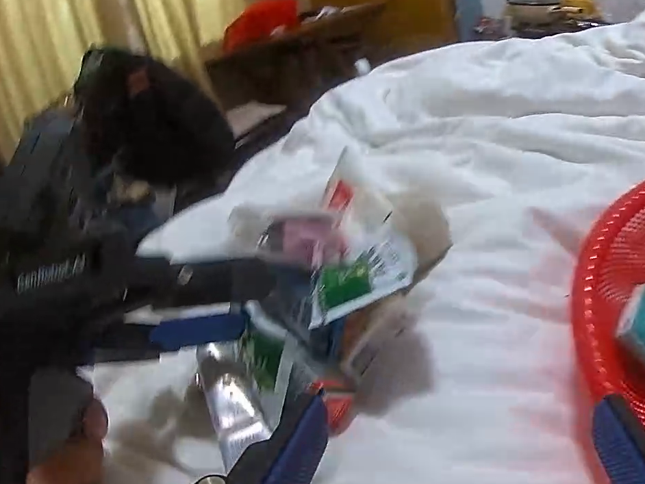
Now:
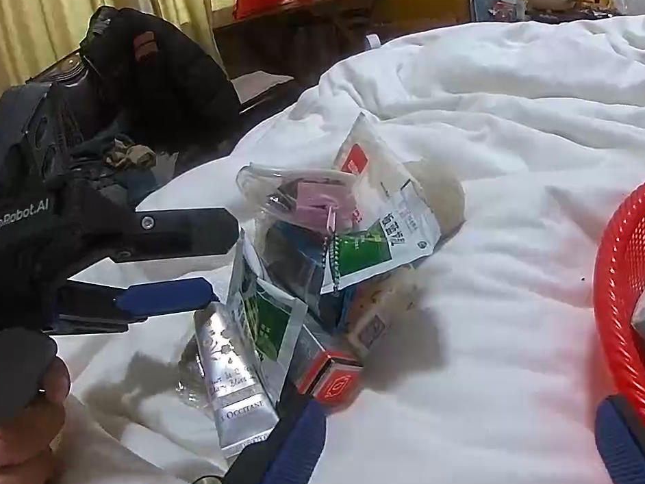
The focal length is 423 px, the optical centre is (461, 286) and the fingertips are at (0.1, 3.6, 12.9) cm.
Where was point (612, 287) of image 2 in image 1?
[589, 301]
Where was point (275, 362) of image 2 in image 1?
[273, 393]
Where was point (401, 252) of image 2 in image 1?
[382, 284]
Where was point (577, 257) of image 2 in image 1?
[559, 275]
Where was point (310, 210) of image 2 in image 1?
[296, 249]
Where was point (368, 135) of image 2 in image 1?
[352, 170]
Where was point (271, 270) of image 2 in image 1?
[265, 307]
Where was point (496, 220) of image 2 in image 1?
[479, 244]
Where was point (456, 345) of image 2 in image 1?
[443, 368]
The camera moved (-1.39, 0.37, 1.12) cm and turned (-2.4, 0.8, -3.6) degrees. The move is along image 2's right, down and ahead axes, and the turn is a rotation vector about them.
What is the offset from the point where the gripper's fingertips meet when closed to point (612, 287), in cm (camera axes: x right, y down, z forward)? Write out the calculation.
Same point in image 1: (589, 301)
Lens distortion: too large to triangulate
Estimated depth ≈ 21.4 cm
Right of the camera ≈ 8.0 cm
Down from the camera ≈ 0.1 cm
Offset = (right, down, depth) - fingertips = (8.0, 0.1, 21.4) - (0.1, 3.6, 12.9) = (7.9, -3.5, 8.5) cm
Would closing now pinch that exact spot? no
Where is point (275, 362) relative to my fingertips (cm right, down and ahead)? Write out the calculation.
Same point in image 1: (273, 393)
Lens distortion: too large to triangulate
Estimated depth ≈ 20.0 cm
Right of the camera ≈ -9.5 cm
Down from the camera ≈ 4.0 cm
Offset = (right, down, depth) - fingertips = (-9.5, 4.0, 20.0) - (0.1, 3.6, 12.9) = (-9.6, 0.4, 7.1) cm
Would closing now pinch that exact spot? no
